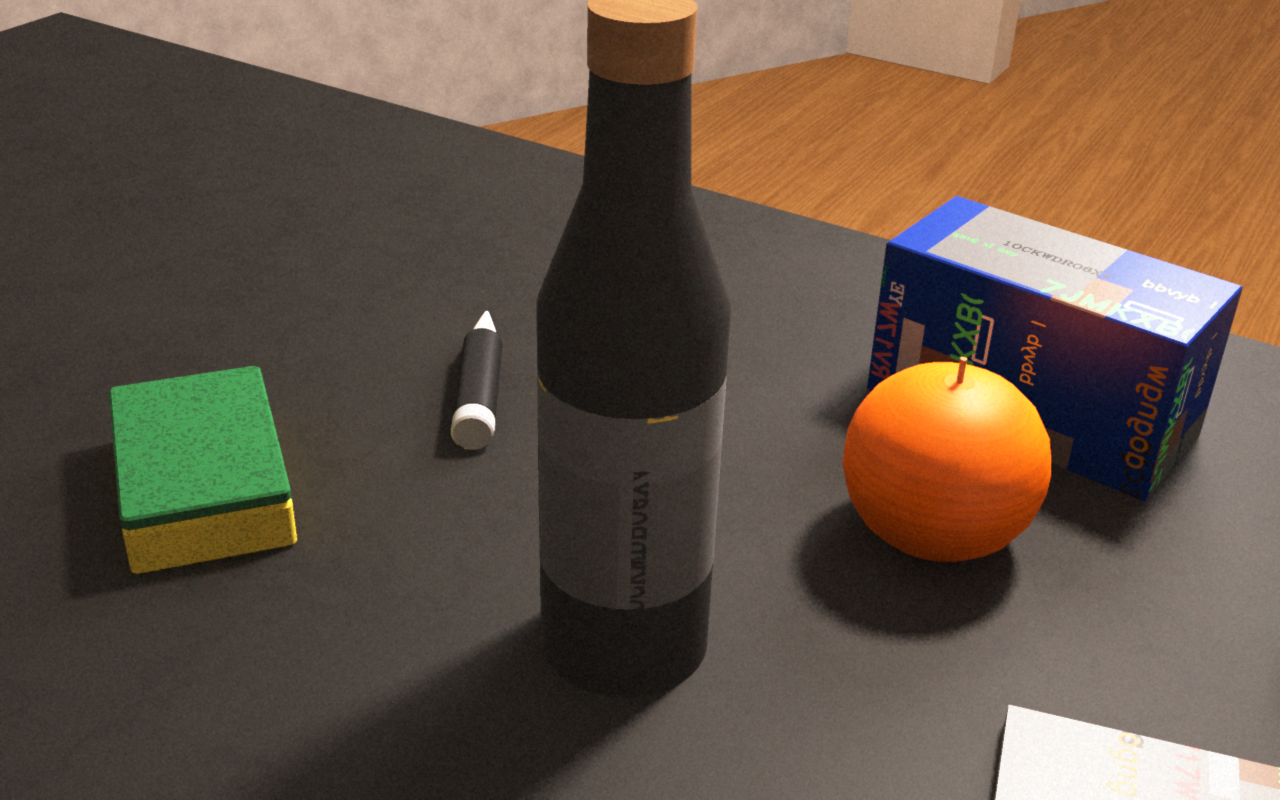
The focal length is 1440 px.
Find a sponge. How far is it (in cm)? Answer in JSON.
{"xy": [199, 470], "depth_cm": 55.0}
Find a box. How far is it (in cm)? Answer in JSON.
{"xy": [1061, 333], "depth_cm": 58.7}
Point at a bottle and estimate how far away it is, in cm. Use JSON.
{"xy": [631, 374], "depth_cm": 42.2}
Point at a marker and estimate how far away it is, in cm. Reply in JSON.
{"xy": [477, 387], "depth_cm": 62.2}
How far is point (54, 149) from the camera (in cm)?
86.4
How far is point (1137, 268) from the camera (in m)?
0.61
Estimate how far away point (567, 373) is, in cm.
43.1
